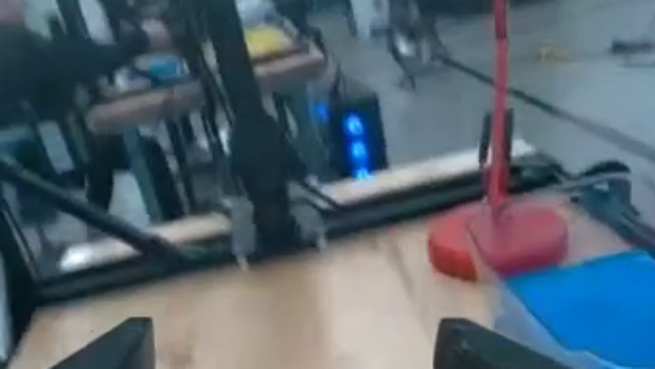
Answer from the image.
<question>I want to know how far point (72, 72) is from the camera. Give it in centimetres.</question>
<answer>Somewhere near 224cm.</answer>
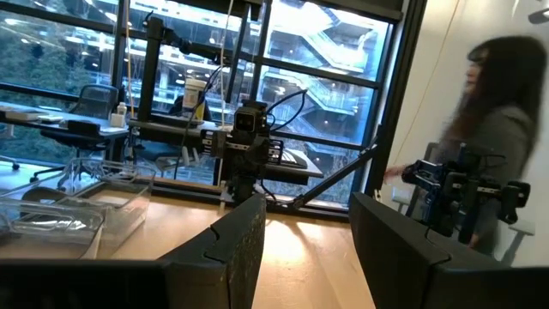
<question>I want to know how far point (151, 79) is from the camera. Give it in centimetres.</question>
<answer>Somewhere near 106cm.</answer>
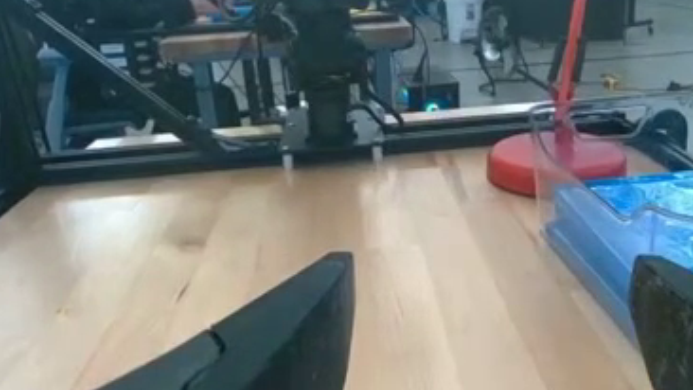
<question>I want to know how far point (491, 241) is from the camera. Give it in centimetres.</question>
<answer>Somewhere near 52cm.</answer>
